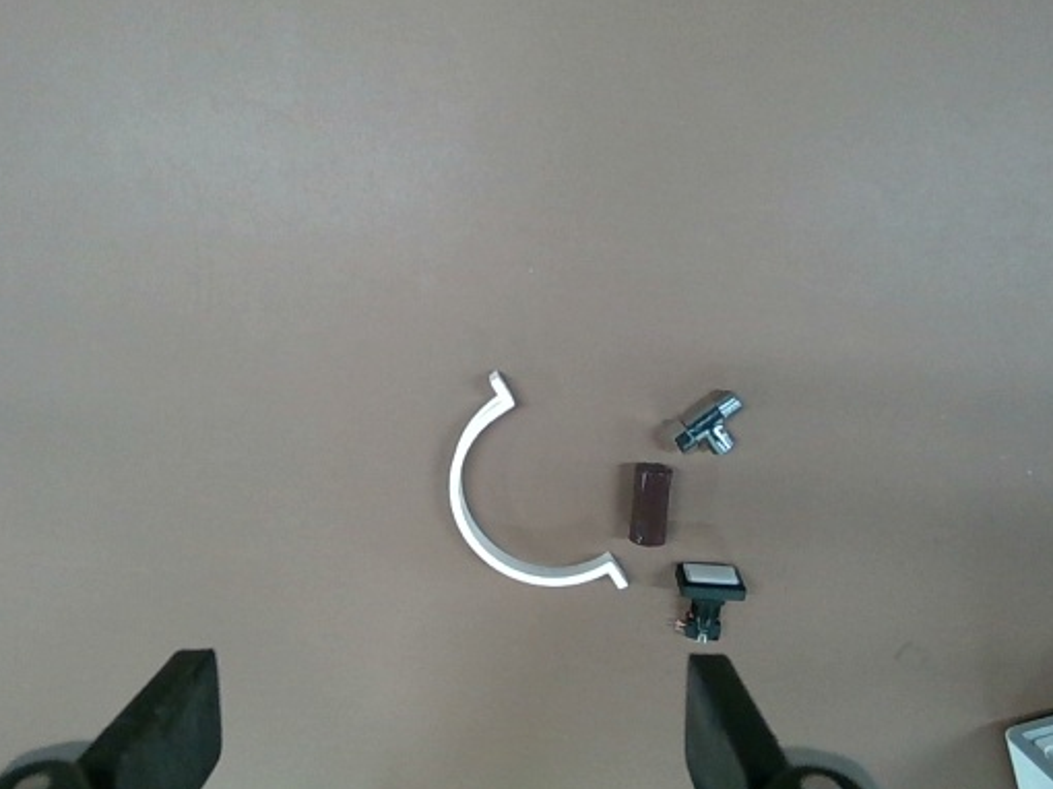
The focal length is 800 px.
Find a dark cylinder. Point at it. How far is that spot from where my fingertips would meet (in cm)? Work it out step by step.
Where the fingertips would meet: at (451, 699), depth ~ 16.4 cm
Dark cylinder: at (649, 517), depth ~ 62.4 cm
Forward = object depth - fingertip depth = 62.4 - 16.4 = 46.0 cm
Right of the fingertips ~ 12.5 cm
Down from the fingertips ~ 3.1 cm
Total distance = sqrt(forward**2 + right**2 + down**2) = sqrt(46.0**2 + 12.5**2 + 3.1**2) = 47.8 cm
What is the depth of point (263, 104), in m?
0.600
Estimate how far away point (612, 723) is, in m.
0.685
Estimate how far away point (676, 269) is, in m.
0.612
